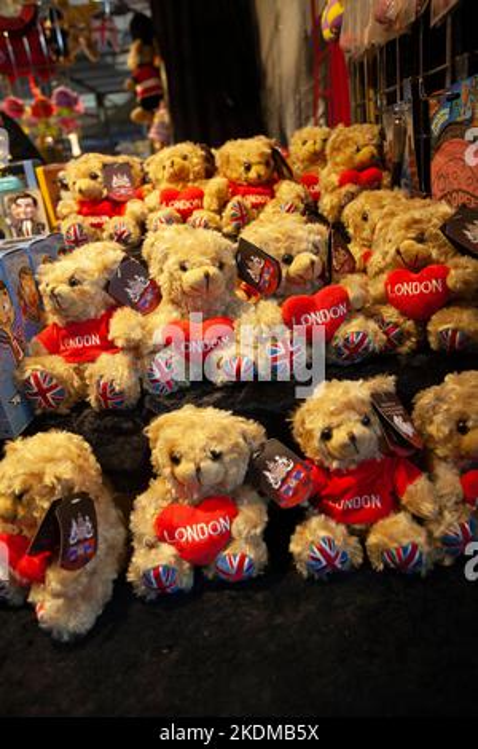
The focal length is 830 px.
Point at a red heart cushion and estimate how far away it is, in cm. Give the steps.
Pixel: (198, 528)
Edges: (158, 537), (235, 517)
Size in pixels = √((235 − 158)² + (537 − 517)²) = 80 px
Physical size ≈ 6.9 cm
Depth = focal length × physical size ÷ size in pixels = 830 × 6.9 ÷ 80 = 71.6 cm
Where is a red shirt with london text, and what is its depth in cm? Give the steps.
Pixel: (362, 490)
Edges: (311, 504), (421, 474)
Size in pixels = √((421 − 311)² + (504 − 474)²) = 114 px
Physical size ≈ 10.1 cm
Depth = focal length × physical size ÷ size in pixels = 830 × 10.1 ÷ 114 = 73.5 cm
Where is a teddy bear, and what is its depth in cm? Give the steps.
Pixel: (357, 486)
Edges: (336, 380), (375, 569)
Size in pixels = √((375 − 336)² + (569 − 380)²) = 193 px
Physical size ≈ 17.0 cm
Depth = focal length × physical size ÷ size in pixels = 830 × 17.0 ÷ 193 = 73.1 cm
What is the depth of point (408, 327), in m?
0.84
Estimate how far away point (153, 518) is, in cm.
74.5
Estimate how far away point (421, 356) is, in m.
0.83
